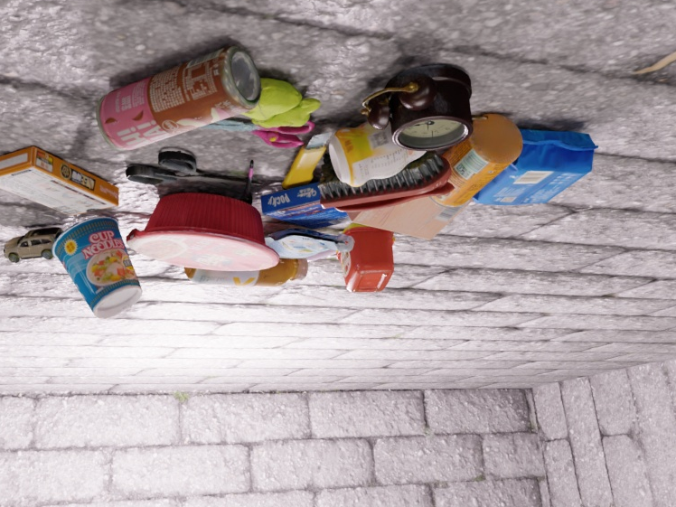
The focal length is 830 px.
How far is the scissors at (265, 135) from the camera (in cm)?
84.4
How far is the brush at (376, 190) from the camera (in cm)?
92.0
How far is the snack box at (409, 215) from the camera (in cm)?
103.8
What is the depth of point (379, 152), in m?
0.827
